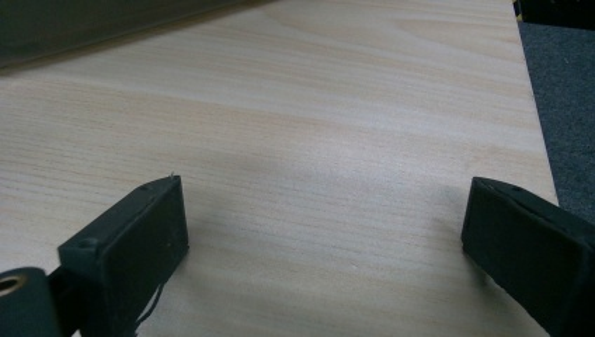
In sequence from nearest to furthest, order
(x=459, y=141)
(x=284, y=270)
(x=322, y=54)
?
(x=284, y=270) → (x=459, y=141) → (x=322, y=54)

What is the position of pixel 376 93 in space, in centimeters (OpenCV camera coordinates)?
(3.4, -3.1, 12.8)

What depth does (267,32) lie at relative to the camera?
0.480 ft

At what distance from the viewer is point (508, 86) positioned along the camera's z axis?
130 millimetres

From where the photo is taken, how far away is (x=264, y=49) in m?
0.141

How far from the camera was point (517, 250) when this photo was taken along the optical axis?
6.8 cm

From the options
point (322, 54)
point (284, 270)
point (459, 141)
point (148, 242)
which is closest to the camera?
point (148, 242)

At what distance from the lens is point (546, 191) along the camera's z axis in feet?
0.349

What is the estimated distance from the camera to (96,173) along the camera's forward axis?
11.1cm

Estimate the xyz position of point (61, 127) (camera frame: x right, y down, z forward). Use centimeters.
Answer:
(-9.4, -1.6, 12.1)

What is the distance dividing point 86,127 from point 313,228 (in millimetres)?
99

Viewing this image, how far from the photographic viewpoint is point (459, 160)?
112 millimetres

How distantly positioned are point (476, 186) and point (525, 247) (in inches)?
0.73

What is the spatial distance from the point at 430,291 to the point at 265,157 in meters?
0.069

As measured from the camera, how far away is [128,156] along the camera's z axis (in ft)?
0.375

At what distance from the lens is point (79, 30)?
135 millimetres

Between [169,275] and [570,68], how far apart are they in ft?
4.443

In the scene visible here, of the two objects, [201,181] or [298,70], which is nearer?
[201,181]

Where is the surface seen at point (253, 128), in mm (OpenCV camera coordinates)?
(-17, -16, 120)

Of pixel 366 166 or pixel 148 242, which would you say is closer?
pixel 148 242

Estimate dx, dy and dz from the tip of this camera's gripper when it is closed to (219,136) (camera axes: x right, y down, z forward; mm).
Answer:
(-39, -19, 6)

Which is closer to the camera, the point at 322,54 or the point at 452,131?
the point at 452,131

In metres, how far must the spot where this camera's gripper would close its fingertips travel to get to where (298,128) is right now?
0.025

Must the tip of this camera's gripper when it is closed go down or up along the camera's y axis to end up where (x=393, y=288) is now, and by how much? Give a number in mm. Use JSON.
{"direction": "down", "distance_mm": 30}

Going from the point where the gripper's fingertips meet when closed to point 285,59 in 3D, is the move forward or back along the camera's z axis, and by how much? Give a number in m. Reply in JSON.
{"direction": "forward", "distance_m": 0.025}

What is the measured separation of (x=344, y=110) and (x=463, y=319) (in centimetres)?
8.2

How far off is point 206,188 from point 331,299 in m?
0.056
